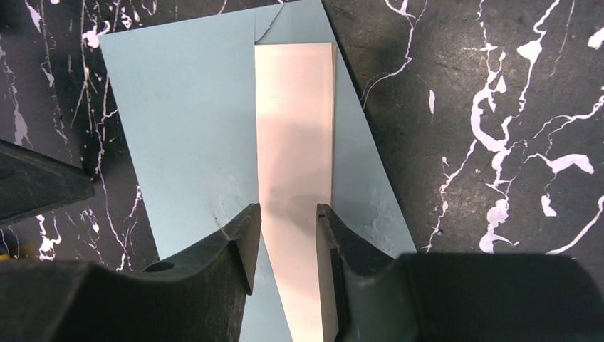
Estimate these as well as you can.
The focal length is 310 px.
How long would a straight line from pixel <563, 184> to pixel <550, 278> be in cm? 13.1 cm
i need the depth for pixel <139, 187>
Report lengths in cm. 20.0 cm
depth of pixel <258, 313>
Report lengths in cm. 20.4 cm
